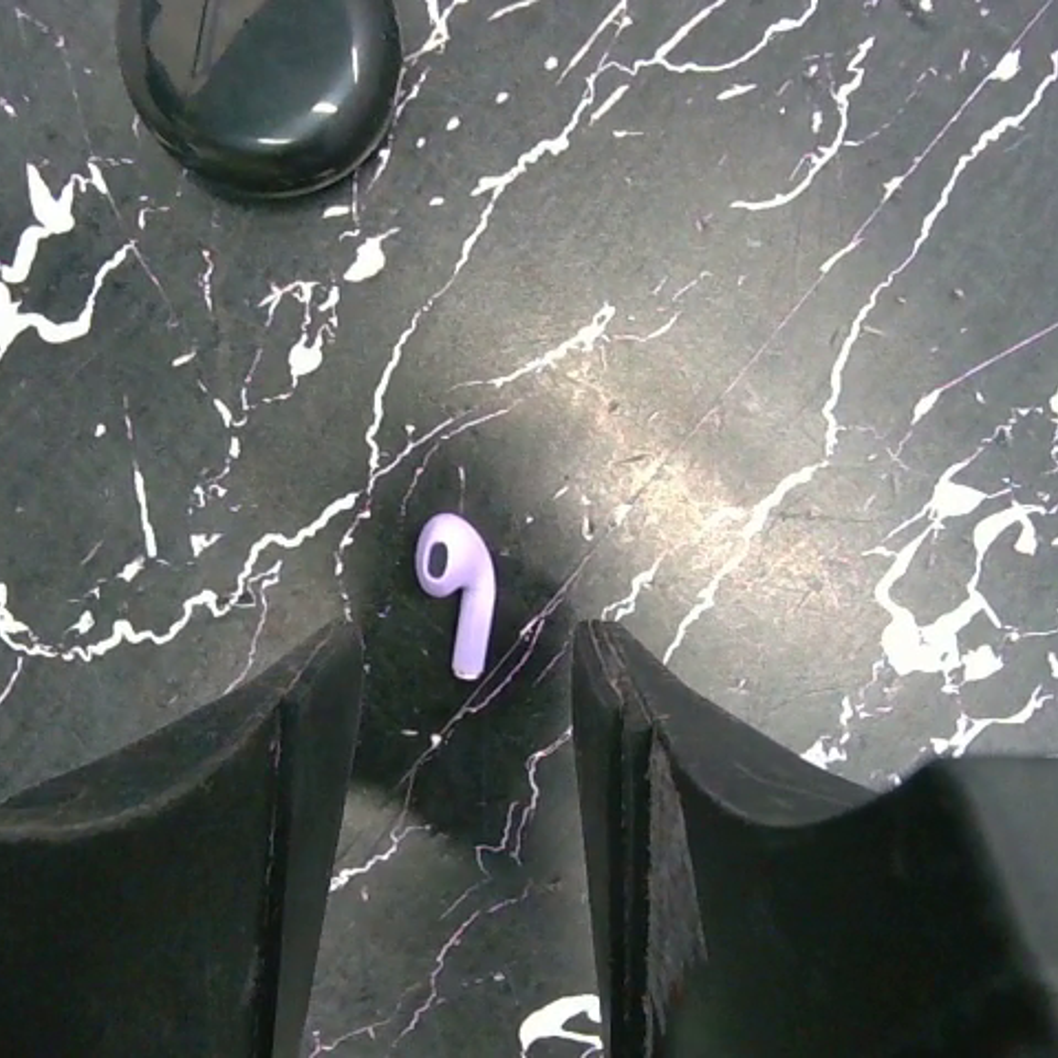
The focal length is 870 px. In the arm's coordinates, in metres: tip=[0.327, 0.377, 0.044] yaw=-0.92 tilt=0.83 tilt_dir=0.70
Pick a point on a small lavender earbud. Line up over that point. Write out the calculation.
Small lavender earbud: at (463, 571)
Going straight down, the gripper lands at: (474, 616)
Gap right in the picture ~ -0.002 m
Gap up in the picture ~ 0.009 m
Picture right, in the arm's axes = (cos(yaw), sin(yaw)) = (cos(-0.92), sin(-0.92)) = (0.606, -0.796)
Picture up, in the arm's axes = (-sin(yaw), cos(yaw)) = (0.796, 0.606)
Move = gap right * picture right + gap up * picture up = -0.002 * (0.606, -0.796) + 0.009 * (0.796, 0.606) = (0.006, 0.007) m
Target = tip + move = (0.327, 0.377) + (0.006, 0.007) = (0.333, 0.384) m
Length of the move = sqrt(0.006**2 + 0.007**2) = 0.009 m
Already lined up (within 0.02 m)? 0.009 < 0.02, so yes
